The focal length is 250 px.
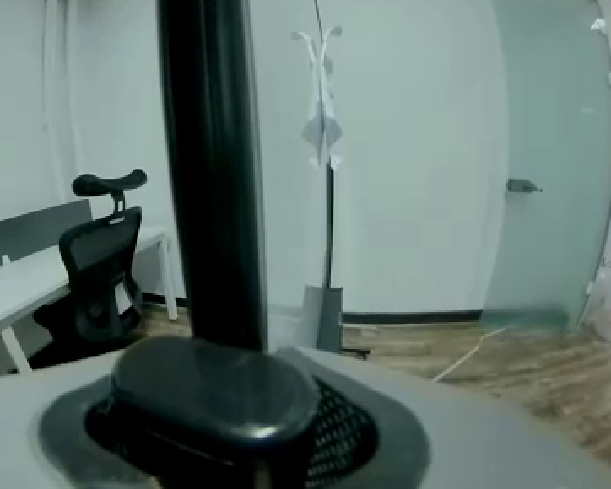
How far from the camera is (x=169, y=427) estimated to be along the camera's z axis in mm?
54

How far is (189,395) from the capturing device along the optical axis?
61 mm

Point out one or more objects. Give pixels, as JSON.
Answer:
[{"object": "white desk", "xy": [21, 282]}, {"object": "black office chair", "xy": [103, 253]}, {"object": "coat stand", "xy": [321, 134]}, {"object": "door", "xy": [546, 184]}]

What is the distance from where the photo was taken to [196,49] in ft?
0.19

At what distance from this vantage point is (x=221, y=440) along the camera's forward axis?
0.06m

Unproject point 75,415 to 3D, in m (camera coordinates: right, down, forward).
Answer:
(-0.053, 0.045, 0.040)

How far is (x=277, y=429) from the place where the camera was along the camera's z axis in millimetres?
61

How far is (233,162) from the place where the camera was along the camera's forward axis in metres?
0.07

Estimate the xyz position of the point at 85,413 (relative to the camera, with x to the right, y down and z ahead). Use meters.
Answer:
(-0.051, 0.045, 0.042)

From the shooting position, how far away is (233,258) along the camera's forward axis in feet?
0.26

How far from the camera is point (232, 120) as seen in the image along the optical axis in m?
0.07
